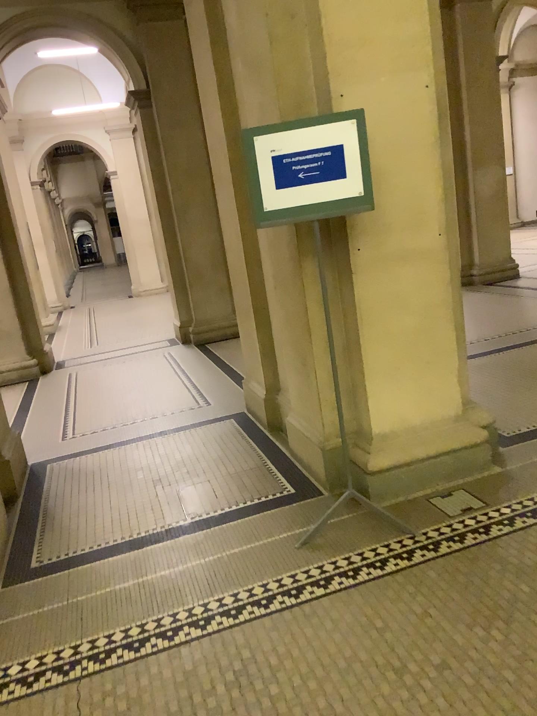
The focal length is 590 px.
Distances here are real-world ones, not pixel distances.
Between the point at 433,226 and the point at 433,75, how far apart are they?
69 cm

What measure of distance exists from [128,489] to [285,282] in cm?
155

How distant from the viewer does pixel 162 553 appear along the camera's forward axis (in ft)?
9.07

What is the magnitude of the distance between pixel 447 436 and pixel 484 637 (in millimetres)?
1257

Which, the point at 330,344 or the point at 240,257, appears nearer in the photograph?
the point at 330,344

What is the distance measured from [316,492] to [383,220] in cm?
147

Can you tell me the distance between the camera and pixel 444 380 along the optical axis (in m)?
3.07

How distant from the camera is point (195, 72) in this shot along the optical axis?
14.0 feet

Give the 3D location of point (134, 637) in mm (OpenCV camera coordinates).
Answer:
(-496, 1073, 2215)

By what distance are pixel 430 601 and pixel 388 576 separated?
221 mm

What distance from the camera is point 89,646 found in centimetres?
220

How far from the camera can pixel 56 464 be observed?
13.6 ft

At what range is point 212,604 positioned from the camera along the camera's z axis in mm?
2340

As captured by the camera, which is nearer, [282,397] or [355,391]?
[355,391]

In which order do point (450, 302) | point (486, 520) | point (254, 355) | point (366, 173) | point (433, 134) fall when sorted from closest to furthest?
point (366, 173) → point (486, 520) → point (433, 134) → point (450, 302) → point (254, 355)

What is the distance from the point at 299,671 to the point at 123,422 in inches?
127

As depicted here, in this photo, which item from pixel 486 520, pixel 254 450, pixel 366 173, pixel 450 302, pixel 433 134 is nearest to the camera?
pixel 366 173

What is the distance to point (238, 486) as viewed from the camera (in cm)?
339

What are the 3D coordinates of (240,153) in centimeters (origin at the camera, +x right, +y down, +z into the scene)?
(-17, -122, 369)

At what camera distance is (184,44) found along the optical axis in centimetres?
473

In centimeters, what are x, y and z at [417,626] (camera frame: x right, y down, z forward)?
(51, 95, 204)

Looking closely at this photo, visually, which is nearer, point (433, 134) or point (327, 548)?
point (327, 548)

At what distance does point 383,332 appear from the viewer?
9.59ft
